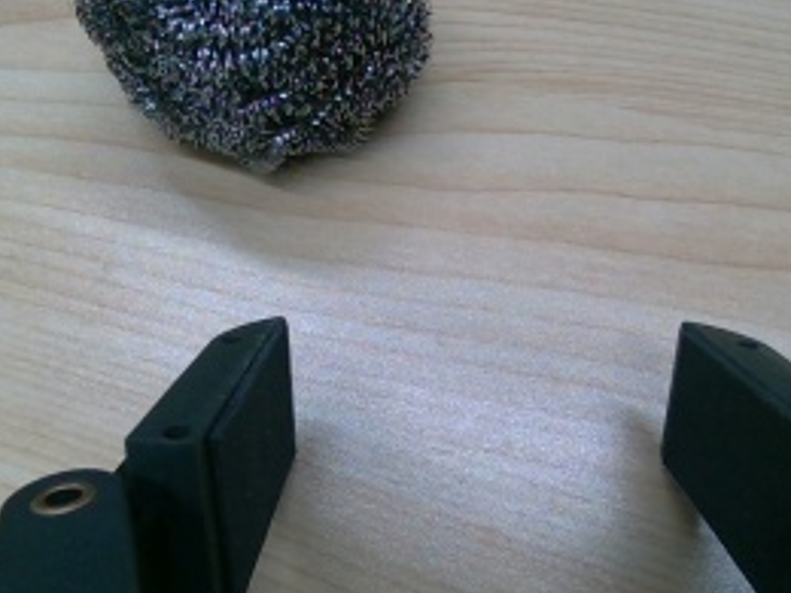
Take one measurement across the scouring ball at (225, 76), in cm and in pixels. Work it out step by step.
Physical size ≈ 5.8 cm
Endpoints: (114, 76), (418, 76)
Apparent size = 418 - 114 = 304 px
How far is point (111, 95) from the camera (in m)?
0.15
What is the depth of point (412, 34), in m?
0.12
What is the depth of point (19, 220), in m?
0.13
